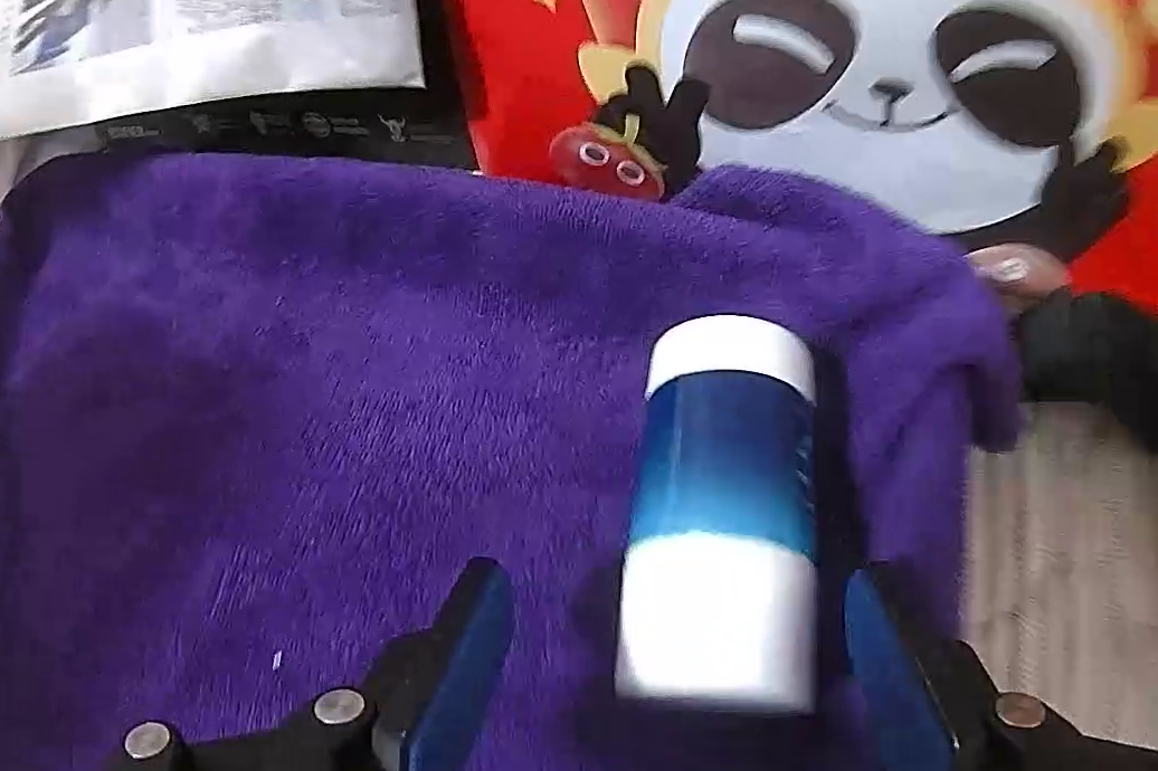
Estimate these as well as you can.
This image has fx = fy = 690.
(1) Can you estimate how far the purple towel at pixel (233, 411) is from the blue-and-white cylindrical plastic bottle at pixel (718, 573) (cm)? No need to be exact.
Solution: 14 centimeters
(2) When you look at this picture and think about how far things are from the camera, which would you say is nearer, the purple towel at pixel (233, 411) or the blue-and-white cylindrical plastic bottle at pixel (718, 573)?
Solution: The blue-and-white cylindrical plastic bottle
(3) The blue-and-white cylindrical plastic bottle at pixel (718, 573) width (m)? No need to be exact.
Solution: 0.03 meters
